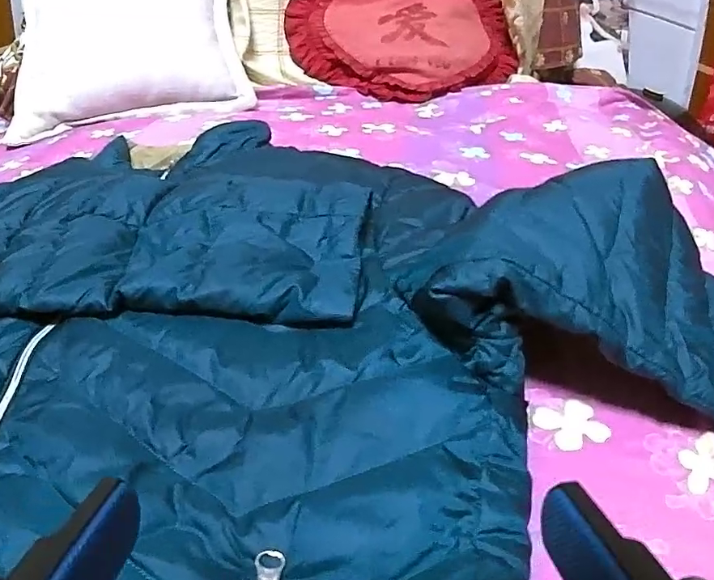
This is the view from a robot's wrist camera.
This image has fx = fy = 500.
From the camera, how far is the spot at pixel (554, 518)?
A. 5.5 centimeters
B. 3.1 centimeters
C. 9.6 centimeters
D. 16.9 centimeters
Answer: C. 9.6 centimeters
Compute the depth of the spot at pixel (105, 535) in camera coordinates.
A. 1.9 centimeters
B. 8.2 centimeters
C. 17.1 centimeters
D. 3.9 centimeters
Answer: B. 8.2 centimeters
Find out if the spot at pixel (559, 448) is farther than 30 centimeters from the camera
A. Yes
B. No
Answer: B. No
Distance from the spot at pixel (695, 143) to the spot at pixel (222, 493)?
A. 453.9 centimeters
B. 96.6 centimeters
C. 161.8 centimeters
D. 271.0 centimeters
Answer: B. 96.6 centimeters
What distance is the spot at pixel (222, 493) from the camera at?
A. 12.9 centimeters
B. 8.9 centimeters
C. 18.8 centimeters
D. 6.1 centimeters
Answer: C. 18.8 centimeters
